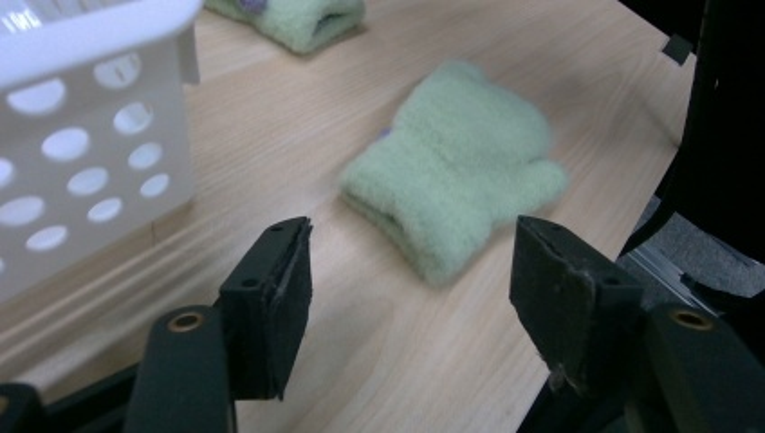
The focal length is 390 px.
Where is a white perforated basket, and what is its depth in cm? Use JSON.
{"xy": [89, 136], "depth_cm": 8.8}
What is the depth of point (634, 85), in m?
0.28
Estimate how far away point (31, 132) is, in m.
0.08
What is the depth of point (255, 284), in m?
0.07
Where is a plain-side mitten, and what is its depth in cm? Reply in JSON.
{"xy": [457, 166], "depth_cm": 16.9}
